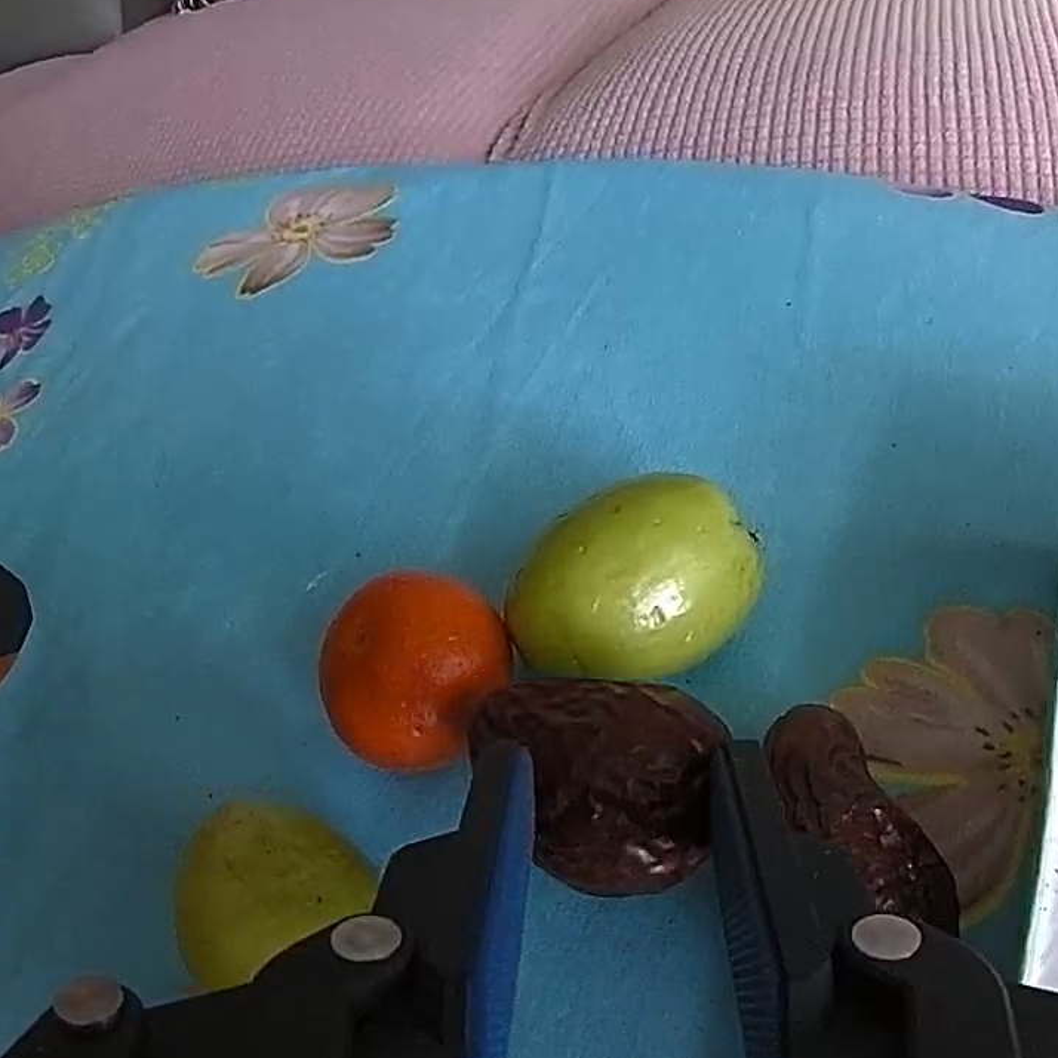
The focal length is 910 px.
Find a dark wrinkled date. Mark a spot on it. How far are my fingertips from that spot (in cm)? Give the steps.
Where the fingertips would meet: at (618, 785), depth ~ 12.9 cm
Dark wrinkled date: at (618, 756), depth ~ 12.3 cm
Ahead = object depth - fingertip depth = 12.3 - 12.9 = -0.6 cm
Right of the fingertips ~ 0.0 cm
Down from the fingertips ~ -0.6 cm
Distance = sqrt(ahead**2 + right**2 + down**2) = sqrt((-0.6)**2 + 0.0**2 + (-0.6)**2) = 0.8 cm
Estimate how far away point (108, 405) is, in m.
0.274
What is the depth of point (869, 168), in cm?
32.9
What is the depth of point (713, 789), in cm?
11.8
